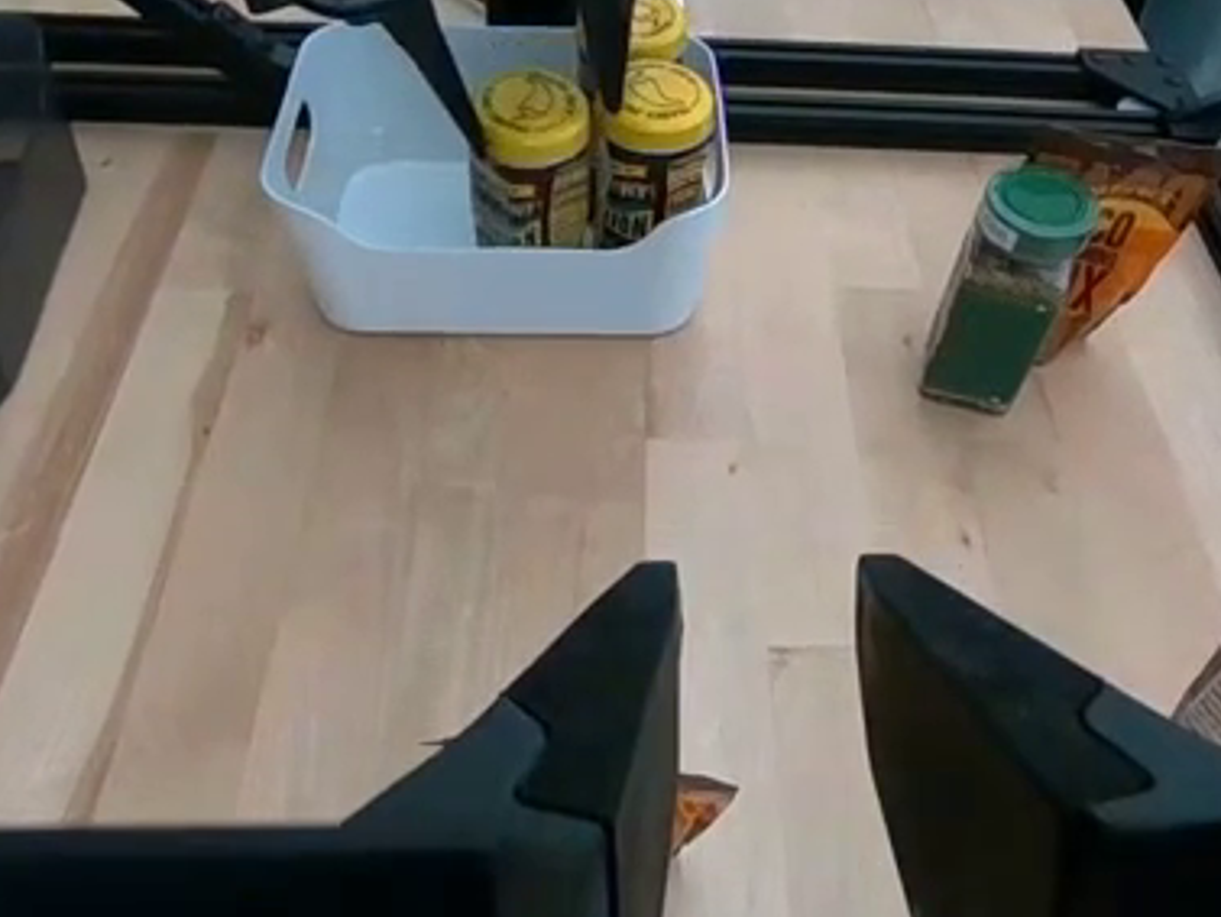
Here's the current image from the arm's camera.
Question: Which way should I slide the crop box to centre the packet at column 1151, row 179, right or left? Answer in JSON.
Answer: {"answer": "right"}

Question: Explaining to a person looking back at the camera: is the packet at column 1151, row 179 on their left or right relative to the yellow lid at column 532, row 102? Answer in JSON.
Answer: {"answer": "left"}

